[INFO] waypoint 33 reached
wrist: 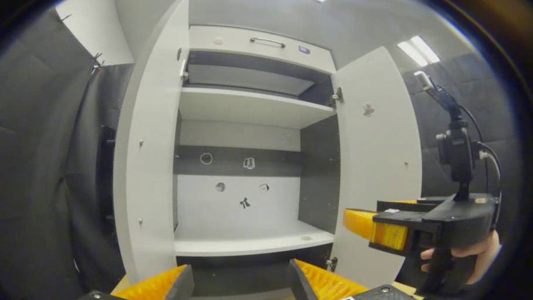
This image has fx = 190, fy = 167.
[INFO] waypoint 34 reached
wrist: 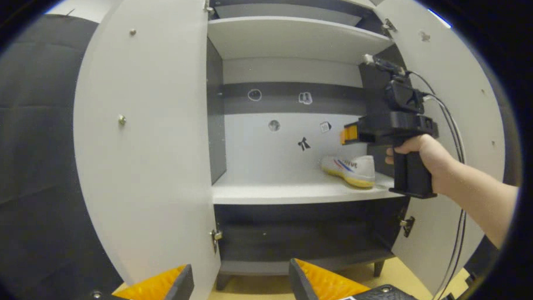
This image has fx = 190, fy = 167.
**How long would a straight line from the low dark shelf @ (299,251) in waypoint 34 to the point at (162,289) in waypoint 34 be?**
about 423 millimetres

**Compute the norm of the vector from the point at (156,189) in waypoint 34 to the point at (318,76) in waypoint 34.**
about 614 millimetres

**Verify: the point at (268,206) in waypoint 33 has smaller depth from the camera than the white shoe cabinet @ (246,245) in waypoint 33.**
no

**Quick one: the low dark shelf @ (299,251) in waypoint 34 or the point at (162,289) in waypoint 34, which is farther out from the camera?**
the low dark shelf @ (299,251) in waypoint 34

